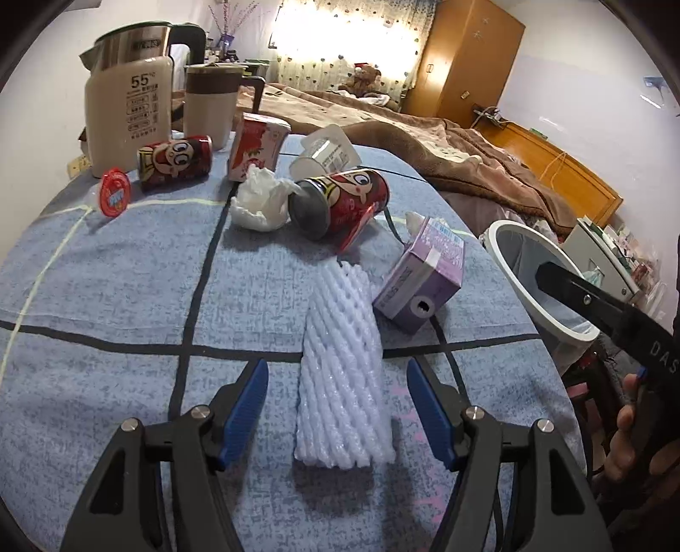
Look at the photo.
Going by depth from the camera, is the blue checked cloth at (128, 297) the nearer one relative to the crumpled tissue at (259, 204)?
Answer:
yes
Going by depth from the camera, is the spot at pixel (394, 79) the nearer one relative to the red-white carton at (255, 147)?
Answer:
no
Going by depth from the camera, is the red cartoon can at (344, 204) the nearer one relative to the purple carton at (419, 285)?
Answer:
no
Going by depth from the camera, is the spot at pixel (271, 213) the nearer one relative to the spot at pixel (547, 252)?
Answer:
yes
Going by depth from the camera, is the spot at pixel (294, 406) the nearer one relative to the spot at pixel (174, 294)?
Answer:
yes
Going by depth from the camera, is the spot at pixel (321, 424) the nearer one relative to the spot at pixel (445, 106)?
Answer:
yes
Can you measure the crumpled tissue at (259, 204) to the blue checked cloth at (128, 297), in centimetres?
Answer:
11.7
